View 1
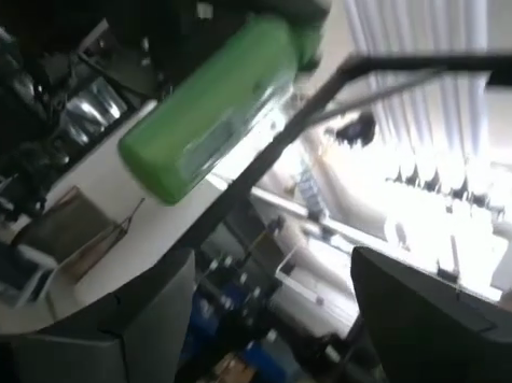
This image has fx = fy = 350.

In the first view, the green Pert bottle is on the left.
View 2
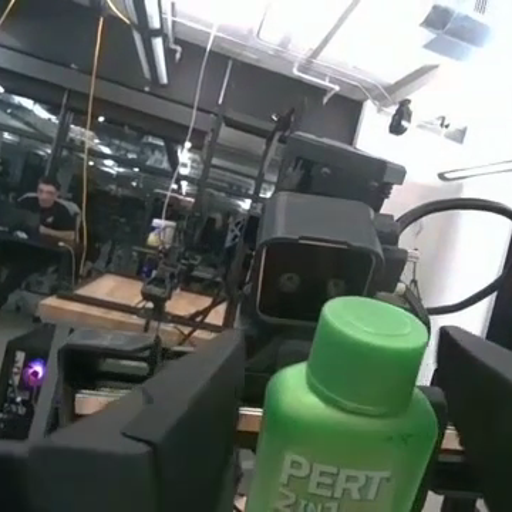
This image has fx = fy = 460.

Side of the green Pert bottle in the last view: right.
